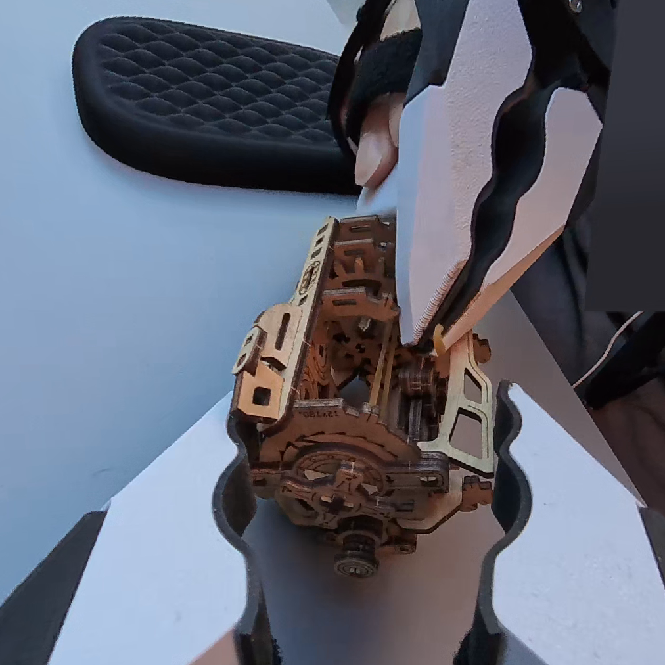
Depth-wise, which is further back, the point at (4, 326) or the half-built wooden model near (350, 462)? The point at (4, 326) lies farther out.
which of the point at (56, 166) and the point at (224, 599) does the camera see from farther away The point at (56, 166) is deeper.
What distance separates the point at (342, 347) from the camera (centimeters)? Estimated at 16.5 centimeters.
